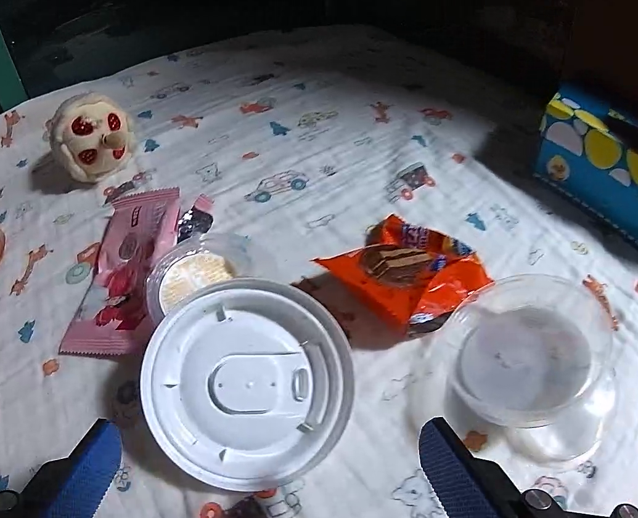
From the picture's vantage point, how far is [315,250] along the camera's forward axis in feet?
0.828

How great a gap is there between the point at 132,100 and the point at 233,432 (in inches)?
18.11

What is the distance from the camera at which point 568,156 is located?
0.278m

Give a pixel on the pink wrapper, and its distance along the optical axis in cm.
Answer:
(122, 280), 22.3 cm

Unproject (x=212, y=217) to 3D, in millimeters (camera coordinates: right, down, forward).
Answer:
(-75, -31, 264)

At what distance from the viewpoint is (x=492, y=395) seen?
16.9cm

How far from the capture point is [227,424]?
0.525ft

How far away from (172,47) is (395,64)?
33.8 cm

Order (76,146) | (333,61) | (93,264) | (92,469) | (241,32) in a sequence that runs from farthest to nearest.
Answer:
(241,32) > (333,61) > (76,146) > (93,264) > (92,469)

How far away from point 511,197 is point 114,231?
0.323 metres

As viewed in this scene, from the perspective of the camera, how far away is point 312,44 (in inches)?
21.63

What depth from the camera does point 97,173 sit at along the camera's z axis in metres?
0.304

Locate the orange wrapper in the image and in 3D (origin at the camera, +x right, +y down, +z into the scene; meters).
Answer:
[410,270], at (0.051, 0.006, 0.207)

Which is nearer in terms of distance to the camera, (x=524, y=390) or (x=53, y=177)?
(x=524, y=390)

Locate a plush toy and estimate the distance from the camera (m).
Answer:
(89, 138), 0.274 m

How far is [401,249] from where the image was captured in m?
0.221

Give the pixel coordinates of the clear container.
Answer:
(530,357)

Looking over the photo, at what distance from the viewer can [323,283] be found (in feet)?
0.768

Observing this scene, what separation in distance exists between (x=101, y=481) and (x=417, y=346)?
0.565ft

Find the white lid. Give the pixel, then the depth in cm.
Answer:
(246, 382), 16.5 cm

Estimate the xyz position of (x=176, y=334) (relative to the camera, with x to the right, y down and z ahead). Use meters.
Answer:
(-0.064, 0.033, 0.160)

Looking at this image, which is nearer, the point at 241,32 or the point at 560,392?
the point at 560,392
